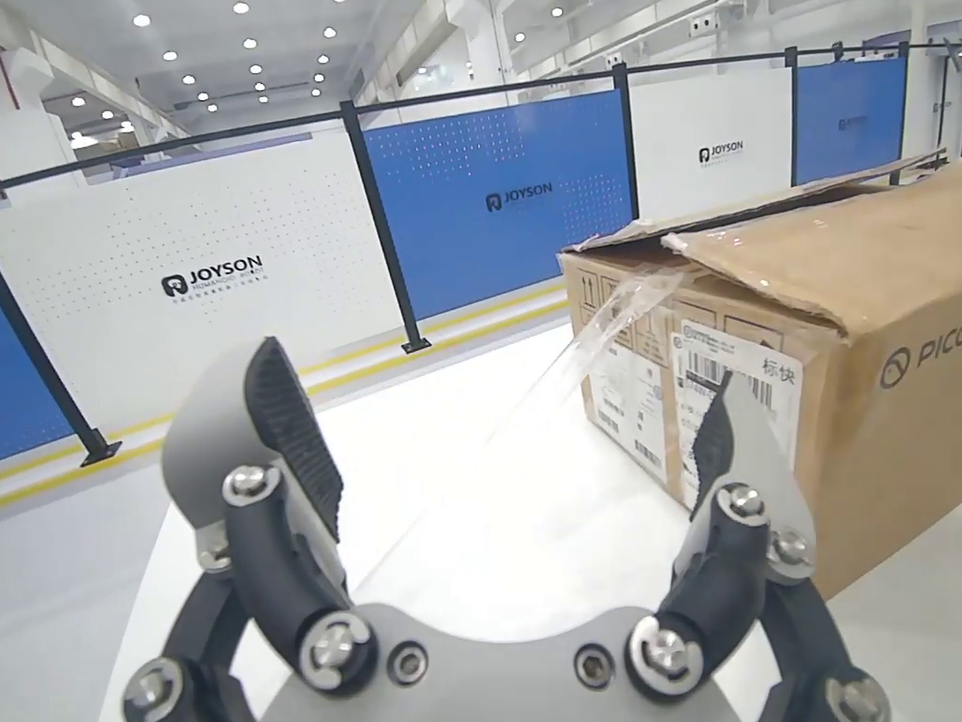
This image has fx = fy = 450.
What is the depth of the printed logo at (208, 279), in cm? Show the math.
Physical span: about 41.6 cm
Edges: (162, 291), (262, 267)
Span in pixels = sqrt((262 - 162)^2 + (291 - 267)^2) = 103 px
Depth = focal length * physical span / span in pixels = 450 * 41.6 / 103 = 181.7 cm
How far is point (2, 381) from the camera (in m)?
1.68
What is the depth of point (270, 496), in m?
0.07
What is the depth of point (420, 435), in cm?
46.3
